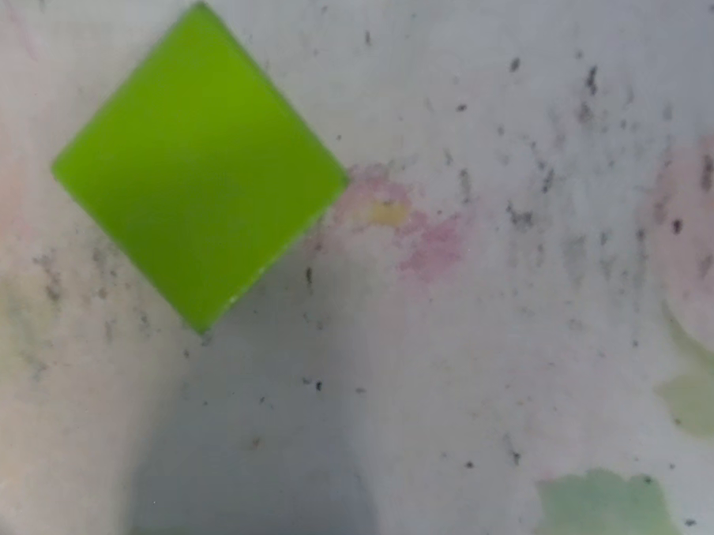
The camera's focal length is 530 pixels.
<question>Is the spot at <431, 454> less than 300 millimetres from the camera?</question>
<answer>yes</answer>
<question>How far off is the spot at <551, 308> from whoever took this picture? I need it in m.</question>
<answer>0.117 metres</answer>
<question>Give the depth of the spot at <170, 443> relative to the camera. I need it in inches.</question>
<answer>4.0 inches</answer>
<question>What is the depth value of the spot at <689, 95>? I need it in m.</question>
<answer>0.121 metres</answer>
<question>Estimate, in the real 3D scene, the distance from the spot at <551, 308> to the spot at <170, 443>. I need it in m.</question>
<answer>0.080 metres</answer>
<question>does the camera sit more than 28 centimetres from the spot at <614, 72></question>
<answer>no</answer>
